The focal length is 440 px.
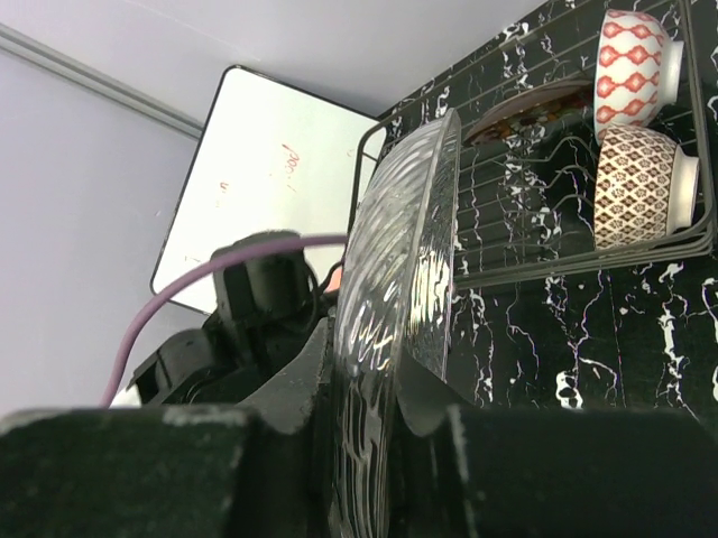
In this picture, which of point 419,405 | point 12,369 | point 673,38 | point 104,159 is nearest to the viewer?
point 419,405

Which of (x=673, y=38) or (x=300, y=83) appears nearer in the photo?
(x=673, y=38)

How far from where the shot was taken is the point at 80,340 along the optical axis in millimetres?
685

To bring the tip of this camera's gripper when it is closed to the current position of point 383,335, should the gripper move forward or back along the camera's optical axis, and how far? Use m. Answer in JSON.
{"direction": "back", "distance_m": 0.036}

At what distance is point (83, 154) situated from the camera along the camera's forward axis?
74.2 cm

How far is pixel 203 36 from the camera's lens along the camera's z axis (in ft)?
2.240

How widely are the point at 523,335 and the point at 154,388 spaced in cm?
37.4

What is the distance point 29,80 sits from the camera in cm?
71.0

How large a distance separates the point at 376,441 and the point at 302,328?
0.830 ft

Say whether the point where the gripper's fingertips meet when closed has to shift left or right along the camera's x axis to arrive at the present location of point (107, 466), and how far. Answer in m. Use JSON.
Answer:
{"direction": "left", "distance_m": 0.016}

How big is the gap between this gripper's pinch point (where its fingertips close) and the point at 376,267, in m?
0.035

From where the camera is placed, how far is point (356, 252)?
12.8cm

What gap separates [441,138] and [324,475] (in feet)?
0.347

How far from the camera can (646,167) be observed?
1.063ft

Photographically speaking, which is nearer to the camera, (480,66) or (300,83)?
(480,66)

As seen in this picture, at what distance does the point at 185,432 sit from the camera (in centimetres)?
3.2

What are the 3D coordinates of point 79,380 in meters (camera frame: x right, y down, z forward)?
(-0.441, 0.166, 0.674)

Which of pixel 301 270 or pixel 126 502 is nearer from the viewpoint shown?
pixel 126 502

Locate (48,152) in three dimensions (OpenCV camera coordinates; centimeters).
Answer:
(-51.3, -19.7, 70.9)

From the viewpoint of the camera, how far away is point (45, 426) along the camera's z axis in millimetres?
33

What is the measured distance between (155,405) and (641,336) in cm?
41.5

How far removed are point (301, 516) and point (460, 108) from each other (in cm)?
69.0

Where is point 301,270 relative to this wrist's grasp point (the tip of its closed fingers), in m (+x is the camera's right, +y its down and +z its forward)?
(-0.045, -0.022, 0.183)

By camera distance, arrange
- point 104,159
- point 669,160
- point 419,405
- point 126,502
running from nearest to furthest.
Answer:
point 126,502
point 419,405
point 669,160
point 104,159

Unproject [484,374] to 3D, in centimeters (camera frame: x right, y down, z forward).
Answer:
(14.2, 11.9, 51.6)

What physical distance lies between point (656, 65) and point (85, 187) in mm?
803

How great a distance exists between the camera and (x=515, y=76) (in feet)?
1.981
